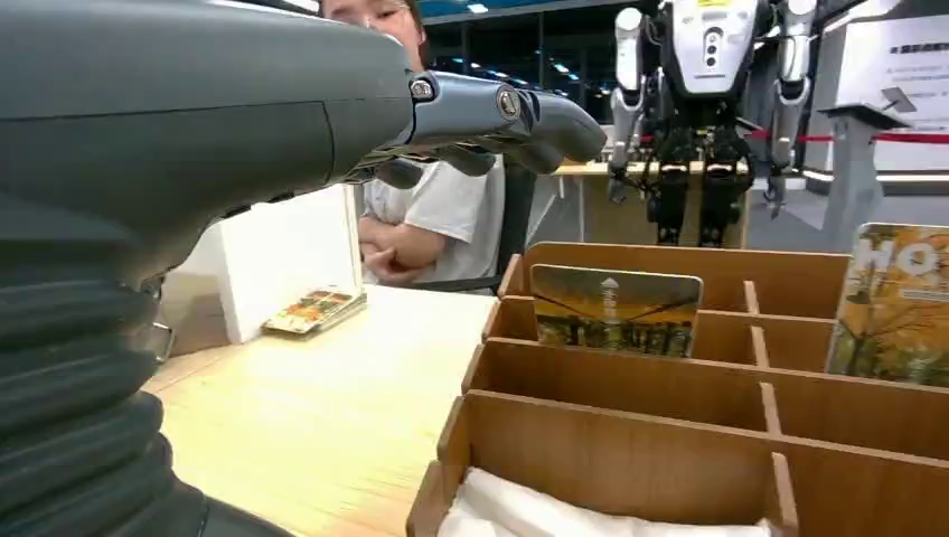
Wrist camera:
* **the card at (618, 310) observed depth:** 16.9 cm
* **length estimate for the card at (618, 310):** 5.4 cm
